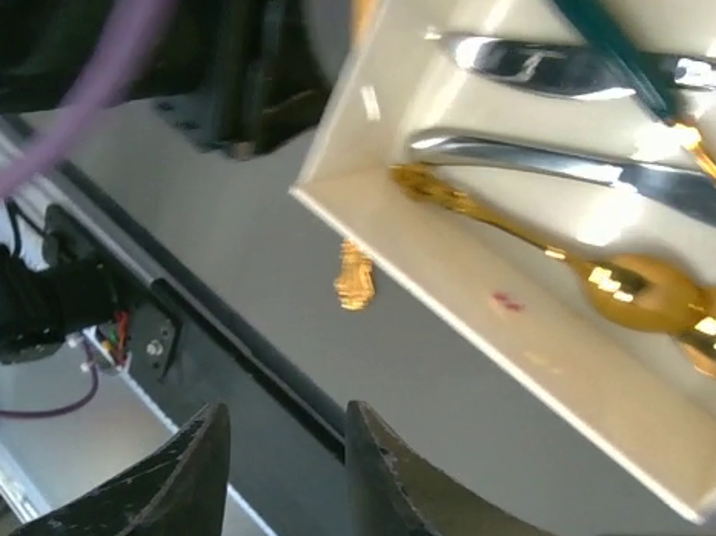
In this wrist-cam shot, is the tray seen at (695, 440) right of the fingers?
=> yep
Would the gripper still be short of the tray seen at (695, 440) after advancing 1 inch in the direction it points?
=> yep
